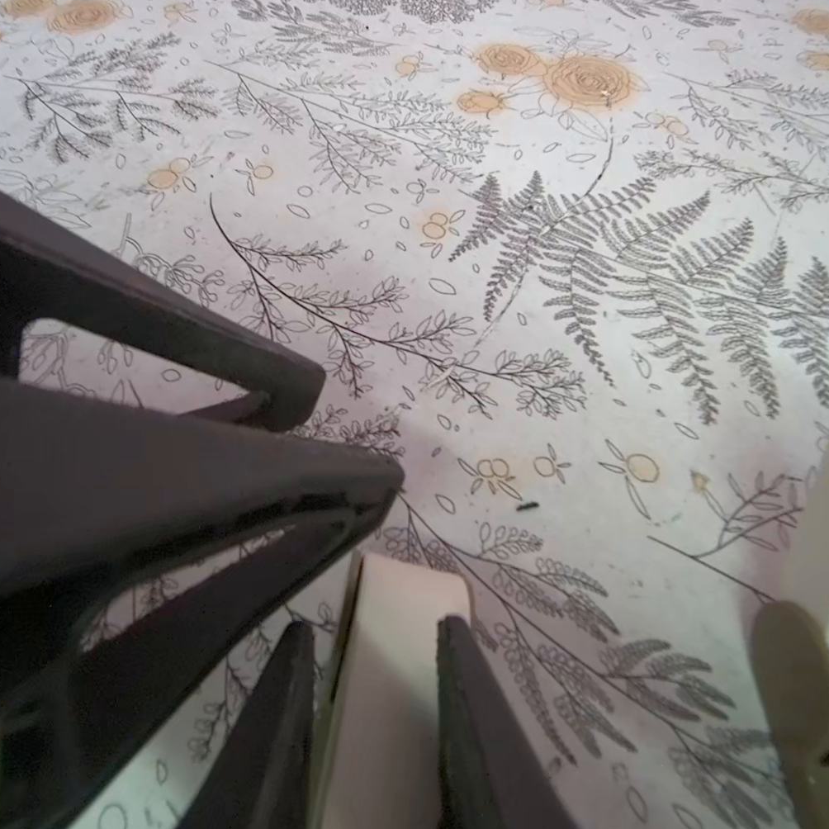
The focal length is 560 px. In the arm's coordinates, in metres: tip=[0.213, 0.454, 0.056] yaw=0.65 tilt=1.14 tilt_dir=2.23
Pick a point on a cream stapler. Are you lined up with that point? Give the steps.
Cream stapler: pixel (406, 608)
Where the gripper would land if lowered vertically: (368, 655)
Error right in the picture ≈ 0.007 m
Error up in the picture ≈ 0.008 m
Picture right, in the arm's axes = (cos(yaw), sin(yaw)) = (cos(0.65), sin(0.65)) = (0.796, 0.605)
Picture up, in the arm's axes = (-sin(yaw), cos(yaw)) = (-0.605, 0.796)
Move = error right * picture right + error up * picture up = 0.007 * (0.796, 0.605) + 0.008 * (-0.605, 0.796) = (0.001, 0.011) m
New position = tip + move = (0.213, 0.454) + (0.001, 0.011) = (0.214, 0.465) m
Distance to move = sqrt(0.001^2 + 0.011^2) = 0.011 m
Lined up (within 0.02 m)? 0.011 < 0.02, so yes
